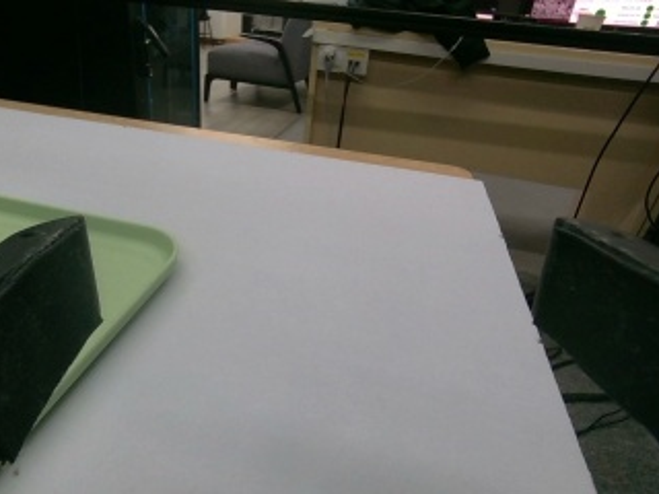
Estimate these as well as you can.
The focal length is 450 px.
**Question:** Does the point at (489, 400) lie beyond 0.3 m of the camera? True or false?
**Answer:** false

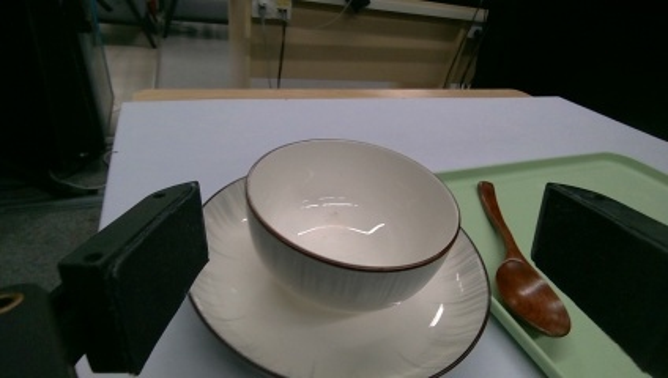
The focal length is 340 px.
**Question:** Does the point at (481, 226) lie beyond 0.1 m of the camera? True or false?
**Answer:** true

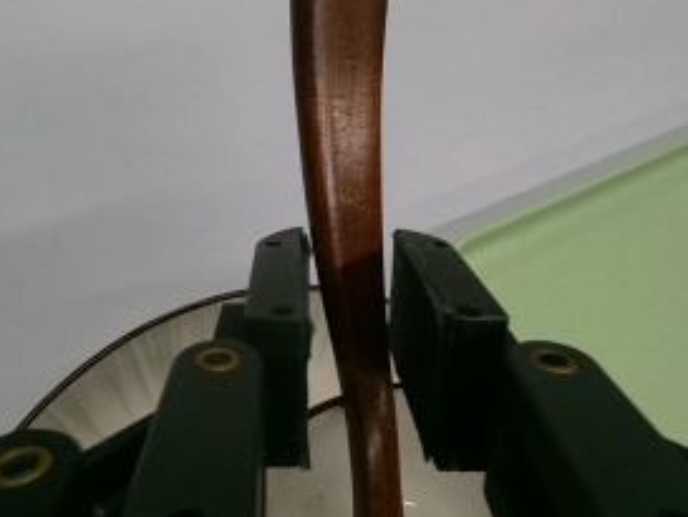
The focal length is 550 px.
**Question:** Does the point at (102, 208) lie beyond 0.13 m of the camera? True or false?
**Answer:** true

